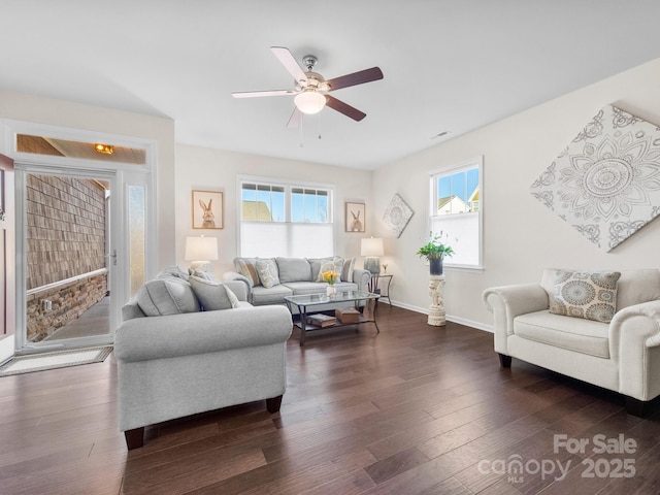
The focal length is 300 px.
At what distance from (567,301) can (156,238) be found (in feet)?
14.3

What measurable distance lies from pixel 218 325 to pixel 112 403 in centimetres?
117

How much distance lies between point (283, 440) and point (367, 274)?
10.8 ft

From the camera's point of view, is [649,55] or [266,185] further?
[266,185]

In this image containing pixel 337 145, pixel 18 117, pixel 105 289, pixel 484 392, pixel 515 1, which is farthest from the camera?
pixel 337 145

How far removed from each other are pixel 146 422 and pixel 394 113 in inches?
144

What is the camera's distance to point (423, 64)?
102 inches

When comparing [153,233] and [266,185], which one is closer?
[153,233]

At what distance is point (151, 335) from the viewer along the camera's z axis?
1623mm

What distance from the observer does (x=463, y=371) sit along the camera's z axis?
8.68ft

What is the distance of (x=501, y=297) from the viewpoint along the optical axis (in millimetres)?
2672

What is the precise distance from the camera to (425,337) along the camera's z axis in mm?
3631

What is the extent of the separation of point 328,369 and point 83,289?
11.7 ft

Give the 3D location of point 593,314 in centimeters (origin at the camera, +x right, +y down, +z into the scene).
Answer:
(212, 53, 240)

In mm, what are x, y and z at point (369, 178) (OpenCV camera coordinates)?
(828, -1429, 6234)

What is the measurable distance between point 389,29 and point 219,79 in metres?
1.61

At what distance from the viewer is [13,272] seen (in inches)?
120

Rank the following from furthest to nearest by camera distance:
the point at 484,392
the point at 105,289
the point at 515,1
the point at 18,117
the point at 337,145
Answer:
the point at 337,145 > the point at 105,289 > the point at 18,117 > the point at 484,392 > the point at 515,1

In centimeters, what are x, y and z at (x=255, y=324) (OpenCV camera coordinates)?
(-47, 48, 187)

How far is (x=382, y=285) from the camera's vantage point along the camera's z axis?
19.2 feet

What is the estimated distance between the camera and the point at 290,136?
170 inches

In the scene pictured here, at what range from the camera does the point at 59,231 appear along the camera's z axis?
3648 millimetres

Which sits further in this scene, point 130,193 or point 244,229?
point 244,229
